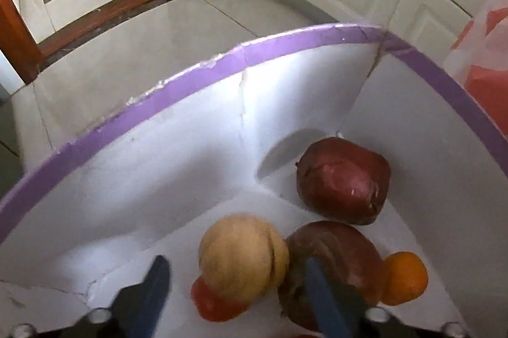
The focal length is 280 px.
### Looking at the picture, what's the actual width of the yellow speckled fruit seen at (244, 254)?
Options: 0.01 m | 0.02 m | 0.04 m | 0.09 m
0.04 m

### What's the depth of the yellow speckled fruit seen at (244, 254) in this frame?
Options: 0.13 m | 0.08 m | 0.19 m | 0.06 m
0.13 m

